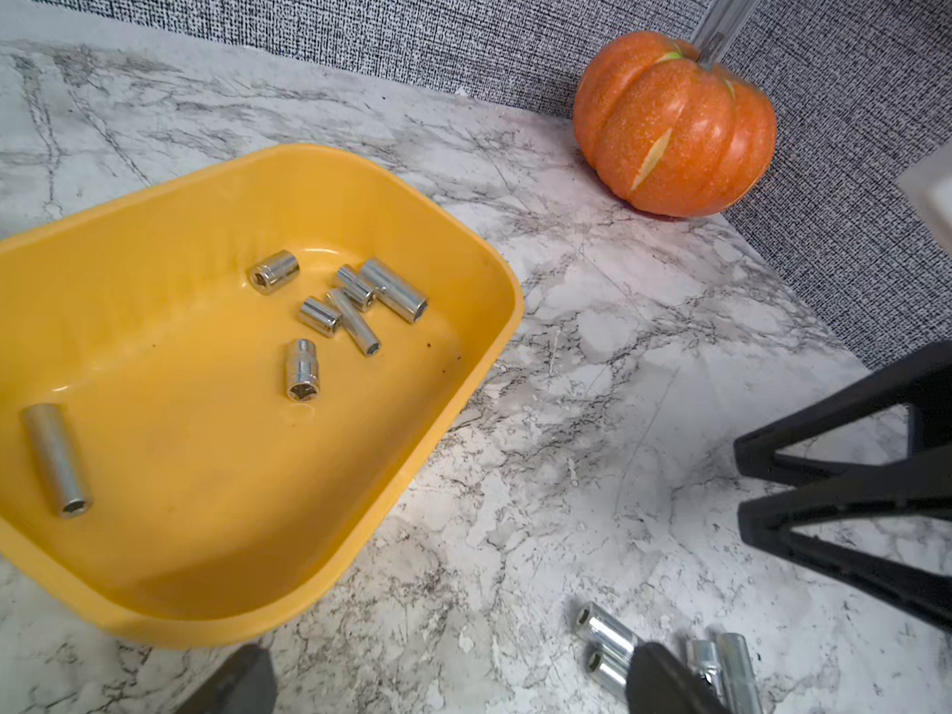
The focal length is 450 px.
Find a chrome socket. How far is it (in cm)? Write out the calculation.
Pixel: (399, 295)
Endpoints: (362, 266), (422, 313)
Span in pixels = √((422 - 362)² + (313 - 266)²) = 76 px
Actual span ≈ 4.6 cm
Depth = focal length × actual span / span in pixels = 450 × 4.6 / 76 = 27.2 cm
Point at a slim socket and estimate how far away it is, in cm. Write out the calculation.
Pixel: (42, 416)
Endpoints: (38, 404), (75, 515)
Span in pixels = √((75 - 38)² + (515 - 404)²) = 117 px
Actual span ≈ 4.5 cm
Depth = focal length × actual span / span in pixels = 450 × 4.5 / 117 = 17.3 cm
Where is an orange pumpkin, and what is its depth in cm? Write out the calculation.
Pixel: (674, 129)
Endpoints: (583, 73), (751, 185)
Span in pixels = √((751 - 583)² + (185 - 73)²) = 202 px
Actual span ≈ 20.3 cm
Depth = focal length × actual span / span in pixels = 450 × 20.3 / 202 = 45.2 cm
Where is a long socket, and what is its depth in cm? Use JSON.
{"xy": [733, 650], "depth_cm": 22.9}
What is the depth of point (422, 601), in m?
0.200
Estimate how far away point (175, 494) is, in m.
0.186
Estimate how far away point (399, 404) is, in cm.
24.9
